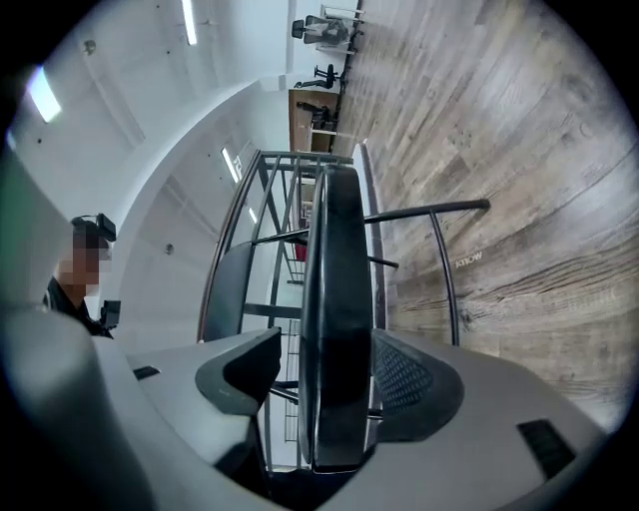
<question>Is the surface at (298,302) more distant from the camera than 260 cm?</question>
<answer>yep</answer>
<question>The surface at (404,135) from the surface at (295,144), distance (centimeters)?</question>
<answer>508.5 cm</answer>
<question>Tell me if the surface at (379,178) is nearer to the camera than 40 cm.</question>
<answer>nope</answer>
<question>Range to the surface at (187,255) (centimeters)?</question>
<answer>308.9 cm</answer>
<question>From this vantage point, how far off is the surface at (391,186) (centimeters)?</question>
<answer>74.3 cm</answer>
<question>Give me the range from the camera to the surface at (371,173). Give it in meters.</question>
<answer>1.018 m</answer>
